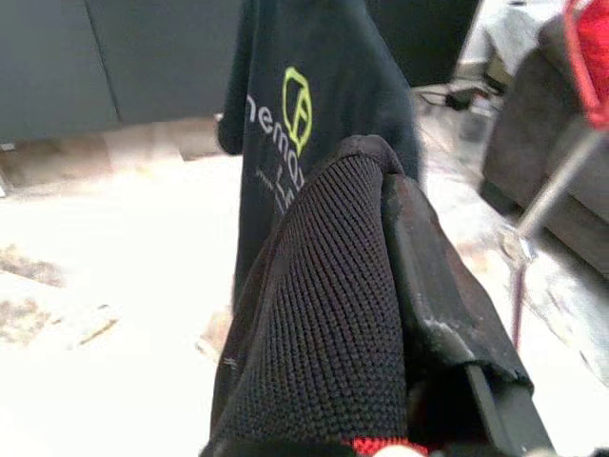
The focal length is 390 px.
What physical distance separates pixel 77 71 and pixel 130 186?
39.2 centimetres

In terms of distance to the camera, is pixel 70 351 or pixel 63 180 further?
pixel 63 180

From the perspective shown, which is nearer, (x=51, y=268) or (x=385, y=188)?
(x=385, y=188)

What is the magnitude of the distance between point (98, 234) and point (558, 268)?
1296 millimetres

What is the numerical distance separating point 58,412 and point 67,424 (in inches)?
1.26

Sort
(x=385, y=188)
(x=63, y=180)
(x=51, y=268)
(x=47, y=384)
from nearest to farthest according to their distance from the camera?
(x=385, y=188) < (x=47, y=384) < (x=51, y=268) < (x=63, y=180)

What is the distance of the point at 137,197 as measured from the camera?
3.855 feet

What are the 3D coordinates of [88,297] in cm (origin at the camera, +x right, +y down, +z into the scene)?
(-52.4, 18.1, 91.6)

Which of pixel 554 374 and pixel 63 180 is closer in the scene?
pixel 554 374

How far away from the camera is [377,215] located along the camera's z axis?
71 mm

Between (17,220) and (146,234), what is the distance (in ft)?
1.206

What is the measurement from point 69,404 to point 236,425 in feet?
2.878

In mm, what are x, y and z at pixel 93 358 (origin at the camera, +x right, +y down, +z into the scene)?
(-453, 290, 812)

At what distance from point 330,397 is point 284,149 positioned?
0.292m

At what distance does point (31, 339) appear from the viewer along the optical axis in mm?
833

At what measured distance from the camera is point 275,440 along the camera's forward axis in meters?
0.059

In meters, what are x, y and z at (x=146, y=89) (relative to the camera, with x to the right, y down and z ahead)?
(-0.414, -0.341, 0.990)

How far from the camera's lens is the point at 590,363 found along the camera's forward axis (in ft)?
2.926

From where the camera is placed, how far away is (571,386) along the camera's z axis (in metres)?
0.850

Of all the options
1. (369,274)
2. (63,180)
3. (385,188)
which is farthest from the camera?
(63,180)

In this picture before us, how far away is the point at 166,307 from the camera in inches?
35.82

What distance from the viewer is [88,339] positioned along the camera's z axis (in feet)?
2.761

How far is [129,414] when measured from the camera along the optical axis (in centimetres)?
73.9
